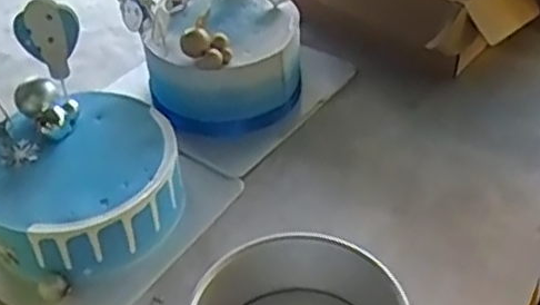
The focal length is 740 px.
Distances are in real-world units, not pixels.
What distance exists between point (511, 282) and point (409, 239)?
11.7 centimetres

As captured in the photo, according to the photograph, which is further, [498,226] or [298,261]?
[498,226]

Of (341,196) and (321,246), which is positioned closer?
(321,246)

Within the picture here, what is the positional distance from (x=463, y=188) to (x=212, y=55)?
0.34 m

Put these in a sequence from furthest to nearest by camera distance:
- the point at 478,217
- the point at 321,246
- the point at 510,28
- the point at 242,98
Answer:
the point at 510,28 → the point at 242,98 → the point at 478,217 → the point at 321,246

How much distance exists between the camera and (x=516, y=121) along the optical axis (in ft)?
3.13

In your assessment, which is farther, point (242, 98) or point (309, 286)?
point (242, 98)

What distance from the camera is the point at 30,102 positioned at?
0.83 m

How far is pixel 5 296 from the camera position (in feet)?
2.54

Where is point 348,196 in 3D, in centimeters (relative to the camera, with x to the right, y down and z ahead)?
(9.1, 5.1, 85.8)

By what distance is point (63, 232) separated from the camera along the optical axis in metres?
0.73

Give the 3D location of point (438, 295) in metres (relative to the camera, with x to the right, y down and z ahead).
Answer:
(0.174, 0.148, 0.763)

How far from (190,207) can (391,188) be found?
238mm

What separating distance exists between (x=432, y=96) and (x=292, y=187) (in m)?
0.24

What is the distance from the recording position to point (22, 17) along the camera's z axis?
82.0cm

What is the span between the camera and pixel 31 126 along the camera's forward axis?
2.722ft

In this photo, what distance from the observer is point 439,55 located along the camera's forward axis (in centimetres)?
95.8

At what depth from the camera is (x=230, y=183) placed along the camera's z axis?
2.884 ft

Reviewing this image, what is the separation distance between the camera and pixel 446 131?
92.5cm

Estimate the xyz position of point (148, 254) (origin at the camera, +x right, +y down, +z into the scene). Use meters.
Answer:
(-0.129, 0.108, 0.795)

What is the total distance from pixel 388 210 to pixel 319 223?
0.275 feet

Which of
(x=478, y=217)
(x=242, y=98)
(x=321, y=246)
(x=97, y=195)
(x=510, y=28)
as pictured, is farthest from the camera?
(x=510, y=28)

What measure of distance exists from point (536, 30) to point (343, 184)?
0.38 m
